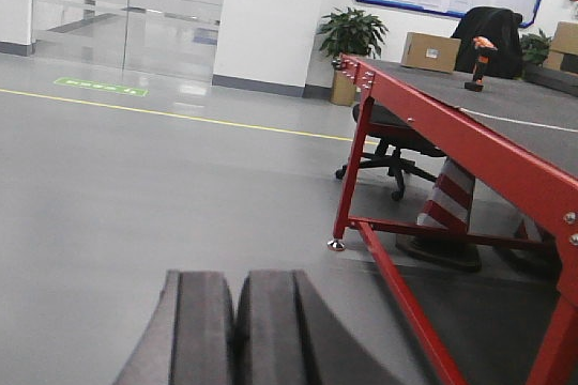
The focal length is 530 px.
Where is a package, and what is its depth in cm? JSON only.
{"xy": [426, 51], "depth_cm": 231.8}
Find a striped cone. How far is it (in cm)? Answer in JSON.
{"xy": [445, 210], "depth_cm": 222.9}
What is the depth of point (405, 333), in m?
1.741
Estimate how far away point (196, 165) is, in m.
2.967
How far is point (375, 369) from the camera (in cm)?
8.2
